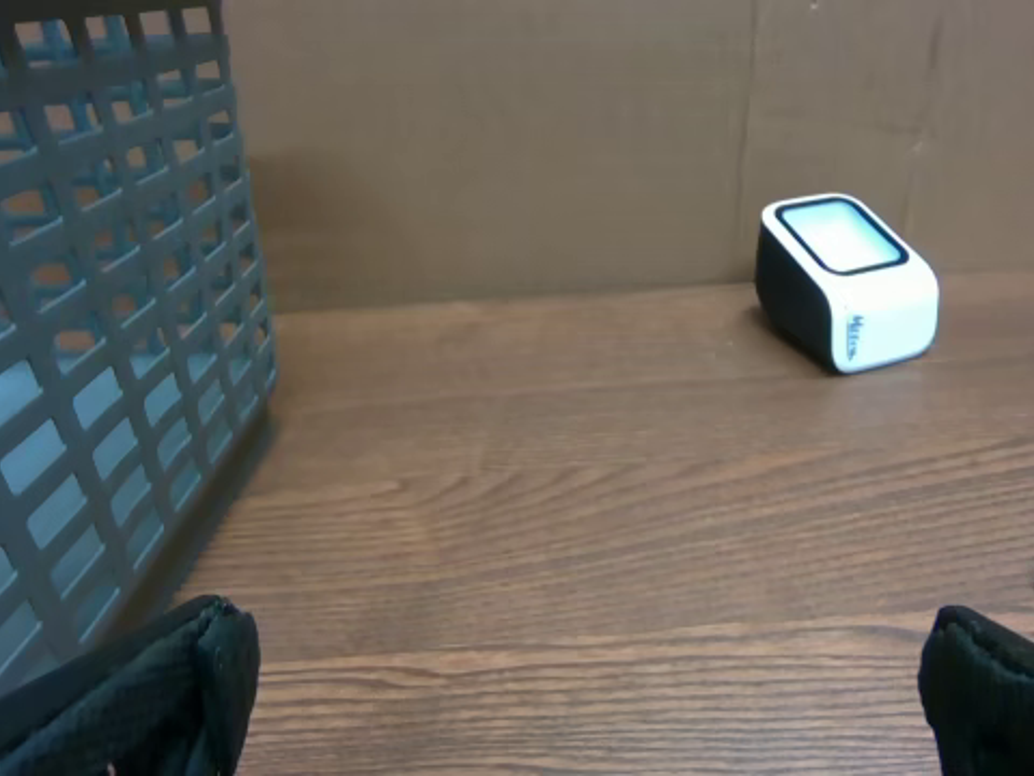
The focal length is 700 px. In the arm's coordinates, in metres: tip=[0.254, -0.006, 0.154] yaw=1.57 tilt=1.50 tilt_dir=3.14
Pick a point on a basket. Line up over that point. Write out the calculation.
Basket: pixel (110, 421)
Going straight down, the gripper lands: below the picture
Gap right in the picture ≈ -0.175 m
Gap up in the picture ≈ 0.153 m
Picture right, in the arm's axes = (cos(yaw), sin(yaw)) = (cos(1.57), sin(1.57)) = (0.001, 1.000)
Picture up, in the arm's axes = (-sin(yaw), cos(yaw)) = (-1.000, 0.001)
Move = gap right × picture right + gap up × picture up = -0.175 × (0.001, 1.000) + 0.153 × (-1.000, 0.001) = (-0.153, -0.175) m
Target = tip + move = (0.254, -0.006) + (-0.153, -0.175) = (0.101, -0.181) m
Length of the move = √((-0.153)² + (-0.175)²) = 0.232 m
Already lined up (within 0.02 m)? 0.232 ≥ 0.02, so no
